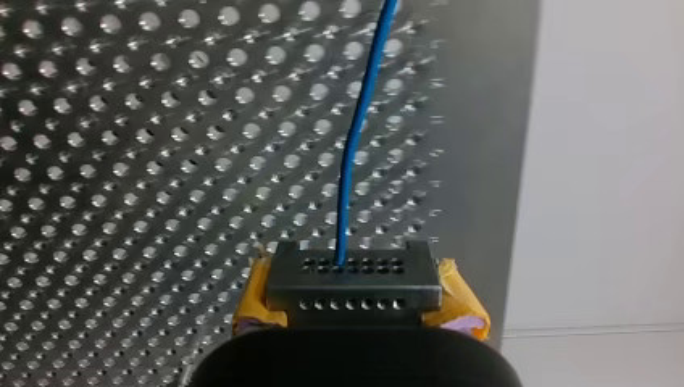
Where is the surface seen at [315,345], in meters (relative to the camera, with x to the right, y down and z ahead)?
(-0.005, 0.023, 0.081)

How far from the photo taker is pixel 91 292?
1.100 ft

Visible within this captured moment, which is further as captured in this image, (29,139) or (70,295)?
(70,295)

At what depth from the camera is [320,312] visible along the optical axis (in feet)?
0.379

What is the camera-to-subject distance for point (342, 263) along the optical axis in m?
0.121

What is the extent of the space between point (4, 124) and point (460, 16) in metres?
0.254

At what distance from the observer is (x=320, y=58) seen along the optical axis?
249 millimetres

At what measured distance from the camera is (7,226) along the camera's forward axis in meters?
0.307

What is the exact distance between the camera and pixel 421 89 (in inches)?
10.10

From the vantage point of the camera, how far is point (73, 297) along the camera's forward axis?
0.336m

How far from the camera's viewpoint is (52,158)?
0.925 feet

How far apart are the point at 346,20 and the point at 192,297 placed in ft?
0.690

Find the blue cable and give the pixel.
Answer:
(349,155)

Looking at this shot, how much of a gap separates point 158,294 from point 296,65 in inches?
7.30

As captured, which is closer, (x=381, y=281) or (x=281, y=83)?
(x=381, y=281)

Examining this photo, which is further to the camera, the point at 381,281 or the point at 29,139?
the point at 29,139

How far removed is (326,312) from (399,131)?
17.1cm

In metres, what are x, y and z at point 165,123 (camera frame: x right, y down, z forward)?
(-0.099, -0.046, 0.269)
